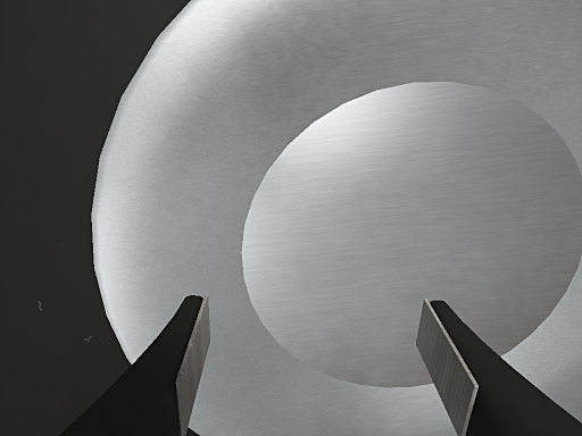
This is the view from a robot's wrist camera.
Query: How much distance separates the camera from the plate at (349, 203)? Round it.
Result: 15 cm.
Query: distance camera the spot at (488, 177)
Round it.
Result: 15 cm.
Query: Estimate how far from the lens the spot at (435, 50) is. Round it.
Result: 13 cm.
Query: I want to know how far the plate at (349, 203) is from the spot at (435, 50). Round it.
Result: 6 cm.
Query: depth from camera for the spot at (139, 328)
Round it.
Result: 16 cm.
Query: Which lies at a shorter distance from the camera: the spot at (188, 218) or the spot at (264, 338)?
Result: The spot at (188, 218).
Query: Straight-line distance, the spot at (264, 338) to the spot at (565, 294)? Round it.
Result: 13 cm.
